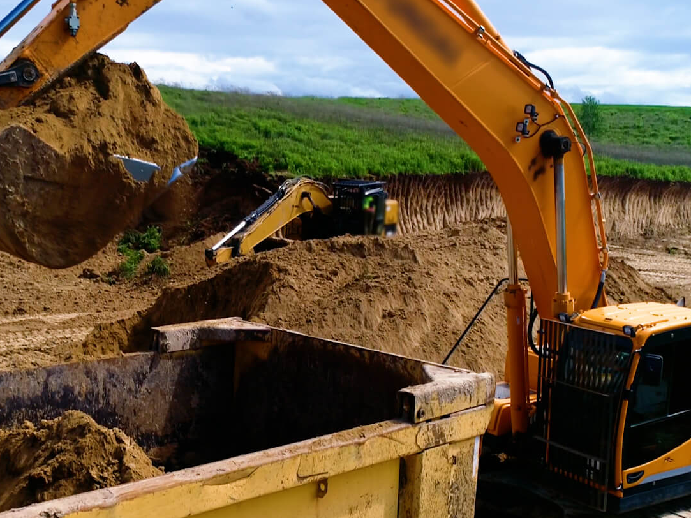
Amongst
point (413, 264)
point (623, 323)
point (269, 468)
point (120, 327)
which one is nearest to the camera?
point (269, 468)

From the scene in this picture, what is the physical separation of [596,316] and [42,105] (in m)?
3.27

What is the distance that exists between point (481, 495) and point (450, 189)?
15462 millimetres

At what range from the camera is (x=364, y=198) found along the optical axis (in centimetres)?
1295

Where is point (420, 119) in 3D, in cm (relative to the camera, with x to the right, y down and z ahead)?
(260, -486, 2951)

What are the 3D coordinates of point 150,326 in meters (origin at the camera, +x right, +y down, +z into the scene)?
(-2.15, 0.75, 9.11)

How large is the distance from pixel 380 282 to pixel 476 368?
4.58 feet

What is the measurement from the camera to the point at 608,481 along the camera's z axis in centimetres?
477

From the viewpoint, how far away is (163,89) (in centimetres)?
2414

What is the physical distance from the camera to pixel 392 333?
8951 millimetres

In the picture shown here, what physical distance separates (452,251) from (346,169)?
282 inches

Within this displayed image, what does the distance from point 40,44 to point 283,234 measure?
11257mm

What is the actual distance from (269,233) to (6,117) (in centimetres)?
835

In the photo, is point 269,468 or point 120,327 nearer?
point 269,468

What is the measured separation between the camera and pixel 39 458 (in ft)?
11.4

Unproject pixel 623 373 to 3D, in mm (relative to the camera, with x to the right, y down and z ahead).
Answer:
(1503, 623, 4684)

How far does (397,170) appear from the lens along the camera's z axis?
19.0 meters

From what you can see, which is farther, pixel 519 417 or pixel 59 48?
pixel 519 417

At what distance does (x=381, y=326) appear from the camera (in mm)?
8974

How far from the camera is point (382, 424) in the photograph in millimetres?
3289

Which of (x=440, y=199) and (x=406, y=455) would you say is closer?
(x=406, y=455)

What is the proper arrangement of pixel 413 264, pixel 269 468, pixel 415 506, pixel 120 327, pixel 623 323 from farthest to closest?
pixel 413 264 > pixel 120 327 > pixel 623 323 > pixel 415 506 > pixel 269 468

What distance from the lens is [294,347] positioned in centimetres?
470
